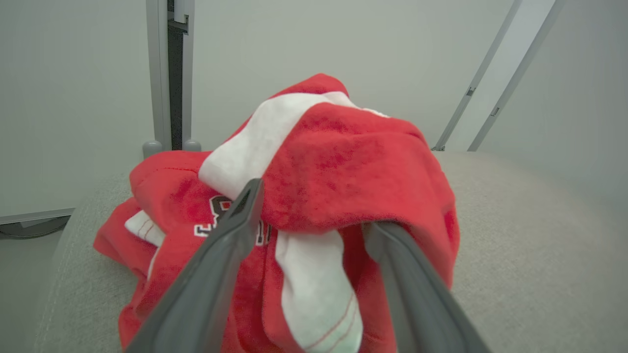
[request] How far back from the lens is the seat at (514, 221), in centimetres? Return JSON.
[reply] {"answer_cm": 34}
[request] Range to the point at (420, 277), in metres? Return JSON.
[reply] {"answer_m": 0.06}
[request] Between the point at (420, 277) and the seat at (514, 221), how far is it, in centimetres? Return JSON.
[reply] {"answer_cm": 38}
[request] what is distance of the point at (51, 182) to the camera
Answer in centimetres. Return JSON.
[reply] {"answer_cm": 47}
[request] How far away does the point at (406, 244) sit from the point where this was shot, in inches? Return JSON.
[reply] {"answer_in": 3}
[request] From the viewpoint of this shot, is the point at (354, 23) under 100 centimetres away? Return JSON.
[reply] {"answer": true}
